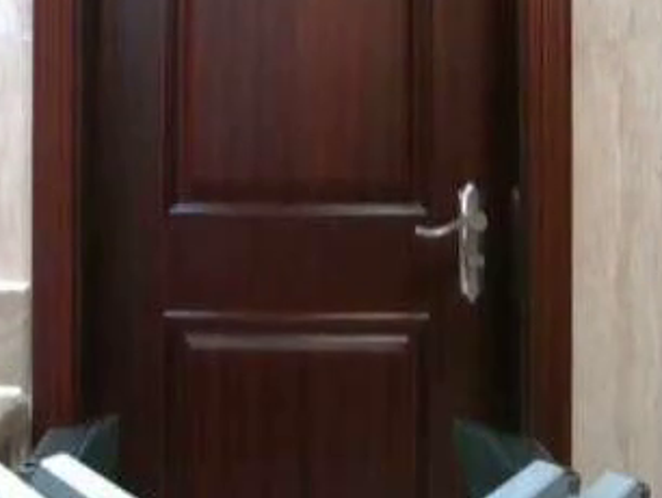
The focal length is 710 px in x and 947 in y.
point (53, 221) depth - 41 inches
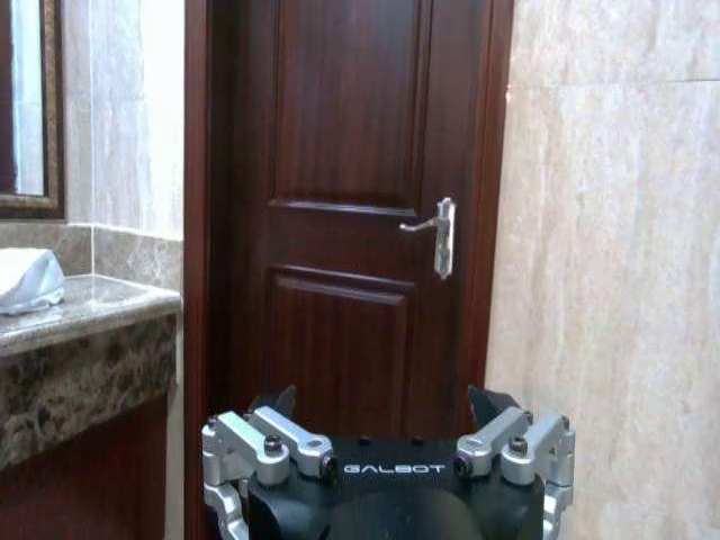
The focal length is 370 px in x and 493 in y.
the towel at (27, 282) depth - 29 inches
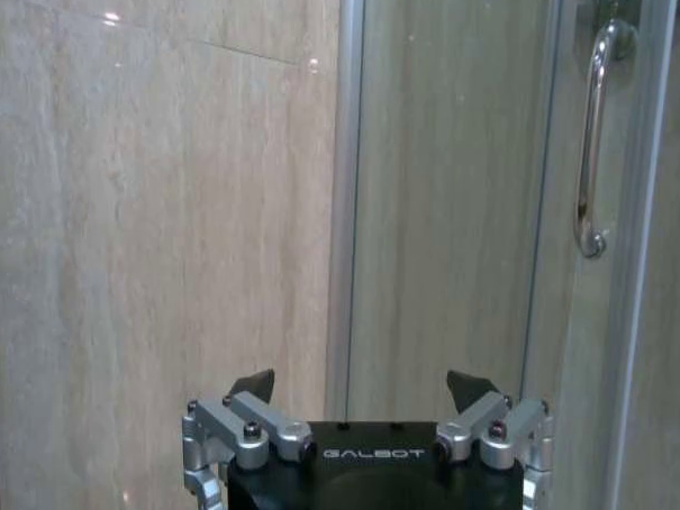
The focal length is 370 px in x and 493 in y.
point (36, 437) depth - 21 inches
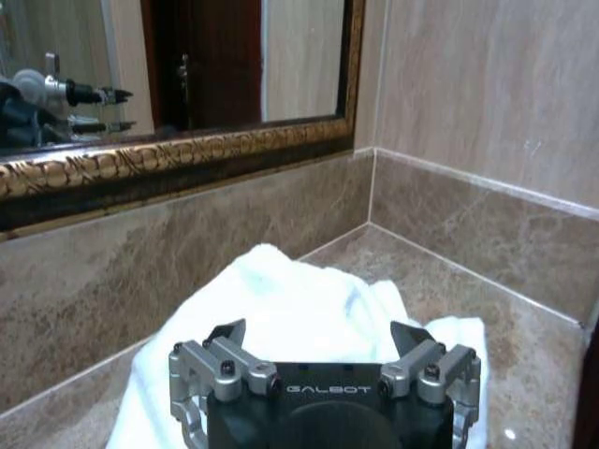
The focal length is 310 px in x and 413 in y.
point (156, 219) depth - 13 inches
